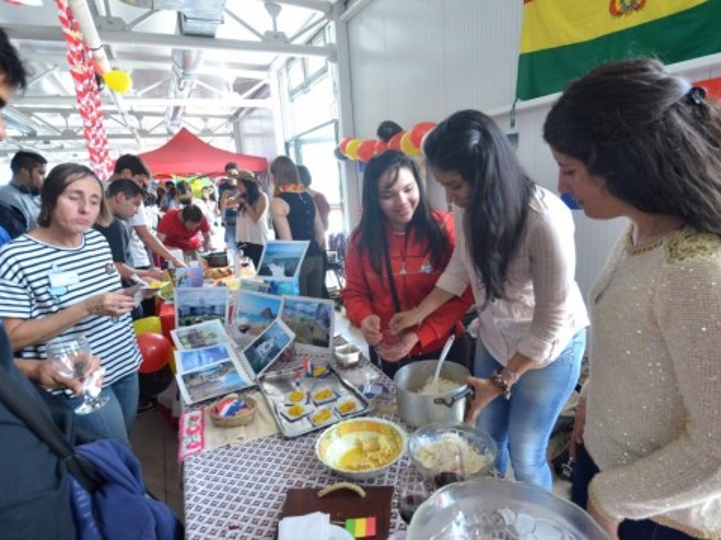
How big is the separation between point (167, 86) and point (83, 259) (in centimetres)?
965

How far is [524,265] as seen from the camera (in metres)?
1.20

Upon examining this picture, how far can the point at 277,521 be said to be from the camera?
888mm

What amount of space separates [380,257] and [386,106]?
3770 mm

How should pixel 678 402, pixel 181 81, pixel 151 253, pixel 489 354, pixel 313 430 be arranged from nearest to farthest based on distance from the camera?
pixel 678 402
pixel 313 430
pixel 489 354
pixel 151 253
pixel 181 81

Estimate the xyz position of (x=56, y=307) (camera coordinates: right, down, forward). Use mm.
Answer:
(-986, 122, 1433)

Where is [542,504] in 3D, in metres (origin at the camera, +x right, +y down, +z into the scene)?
(0.32, 0.41, 0.71)

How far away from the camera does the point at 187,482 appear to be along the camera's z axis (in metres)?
1.03

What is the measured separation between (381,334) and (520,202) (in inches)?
26.6

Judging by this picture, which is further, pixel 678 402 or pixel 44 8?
pixel 44 8

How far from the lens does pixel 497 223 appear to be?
1135mm

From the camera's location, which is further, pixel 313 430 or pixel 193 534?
pixel 313 430

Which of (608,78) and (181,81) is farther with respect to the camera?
(181,81)

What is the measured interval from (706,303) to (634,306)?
0.12 m

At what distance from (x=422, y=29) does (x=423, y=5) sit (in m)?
0.19

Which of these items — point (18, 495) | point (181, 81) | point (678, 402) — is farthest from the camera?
point (181, 81)

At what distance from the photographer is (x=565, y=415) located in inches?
86.3

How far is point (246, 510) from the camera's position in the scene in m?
0.92

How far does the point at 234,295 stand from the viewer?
7.54ft

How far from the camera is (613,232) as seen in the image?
2.29 m

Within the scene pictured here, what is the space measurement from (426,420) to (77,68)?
12.3 ft

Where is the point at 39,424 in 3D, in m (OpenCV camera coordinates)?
(-0.60, 0.29, 0.83)

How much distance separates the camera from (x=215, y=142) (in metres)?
18.4
